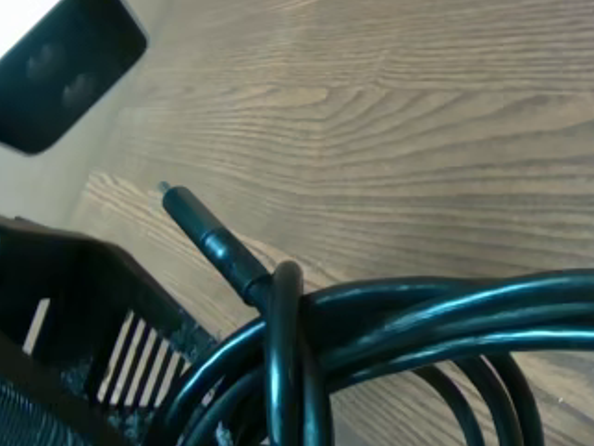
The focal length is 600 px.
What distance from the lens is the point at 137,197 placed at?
662 mm

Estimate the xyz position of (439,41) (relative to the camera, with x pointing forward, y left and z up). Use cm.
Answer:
(37.1, -8.7, 11.0)

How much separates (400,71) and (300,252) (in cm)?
13.3

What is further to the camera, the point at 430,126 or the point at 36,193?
the point at 36,193

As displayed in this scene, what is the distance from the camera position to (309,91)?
1.534 feet

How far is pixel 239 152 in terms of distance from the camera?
0.515 metres

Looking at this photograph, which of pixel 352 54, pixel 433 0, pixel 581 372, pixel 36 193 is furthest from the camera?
pixel 36 193

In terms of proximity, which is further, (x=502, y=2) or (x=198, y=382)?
(x=502, y=2)

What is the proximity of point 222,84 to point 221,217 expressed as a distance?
166 millimetres

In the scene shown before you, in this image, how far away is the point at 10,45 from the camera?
0.123 m

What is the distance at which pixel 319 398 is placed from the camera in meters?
0.090

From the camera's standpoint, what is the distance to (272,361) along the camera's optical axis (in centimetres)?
9.4

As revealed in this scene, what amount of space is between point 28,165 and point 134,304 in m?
0.691

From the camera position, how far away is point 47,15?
123 millimetres

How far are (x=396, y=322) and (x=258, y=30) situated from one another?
0.525m

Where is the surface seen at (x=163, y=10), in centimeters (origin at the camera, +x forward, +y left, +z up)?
(85.8, 18.4, 29.4)

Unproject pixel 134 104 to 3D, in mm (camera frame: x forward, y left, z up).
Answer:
(799, 211, 153)

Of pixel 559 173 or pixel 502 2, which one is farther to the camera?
pixel 502 2

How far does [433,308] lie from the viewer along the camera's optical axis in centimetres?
10.1

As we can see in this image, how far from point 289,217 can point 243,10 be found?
0.309 metres

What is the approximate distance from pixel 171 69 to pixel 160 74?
0.037 meters

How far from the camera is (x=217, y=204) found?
51.2 centimetres

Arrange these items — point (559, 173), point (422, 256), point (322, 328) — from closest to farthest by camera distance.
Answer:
1. point (322, 328)
2. point (559, 173)
3. point (422, 256)
